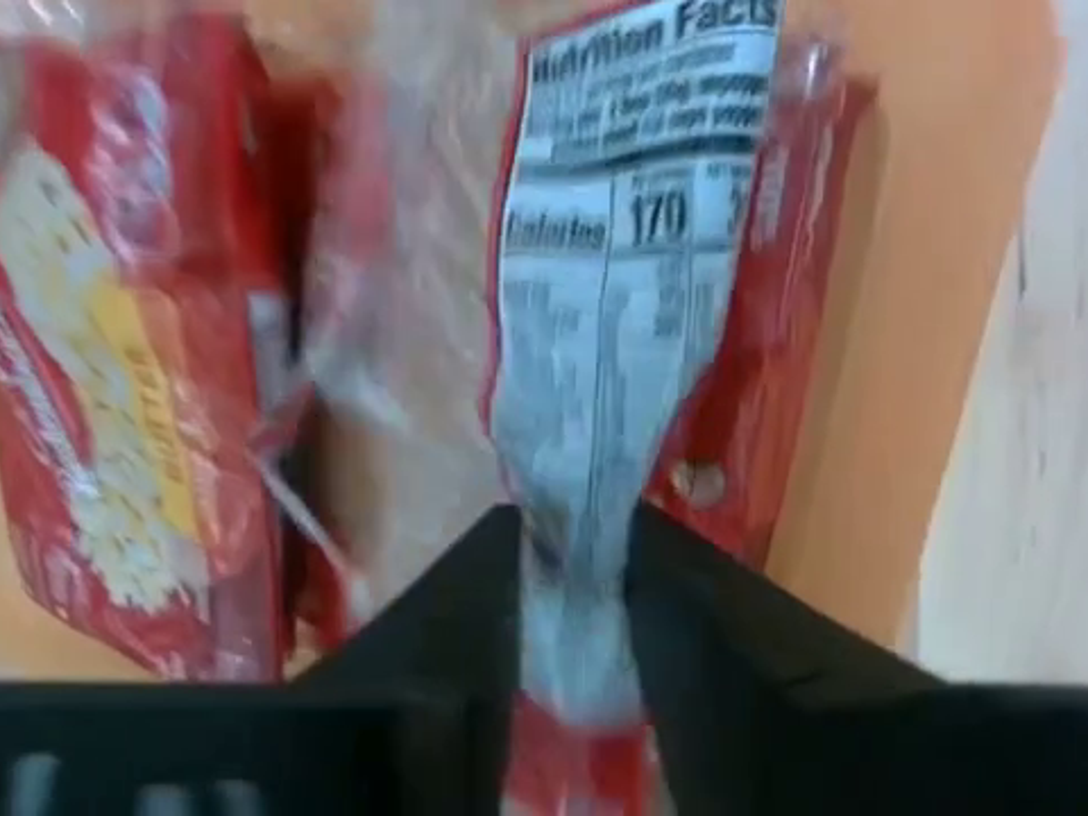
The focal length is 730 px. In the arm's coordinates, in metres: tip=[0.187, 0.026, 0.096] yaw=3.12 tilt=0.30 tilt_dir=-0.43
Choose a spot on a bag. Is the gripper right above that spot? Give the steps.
Bag: pixel (66, 361)
Where the gripper would land: (572, 534)
Error right in the image ≈ -0.117 m
Error up in the image ≈ 0.015 m
Image right, in the arm's axes = (cos(yaw), sin(yaw)) = (cos(3.12), sin(3.12)) = (-1.000, 0.022)
Image up, in the arm's axes = (-sin(yaw), cos(yaw)) = (-0.022, -1.000)
Move = error right · image right + error up · image up = -0.117 · (-1.000, 0.022) + 0.015 · (-0.022, -1.000) = (0.117, -0.018) m
New position = tip + move = (0.187, 0.026) + (0.117, -0.018) = (0.304, 0.008) m
Length of the move = √(0.117² + (-0.018)²) = 0.118 m
Lined up (within 0.02 m)? 0.118 ≥ 0.02, so no
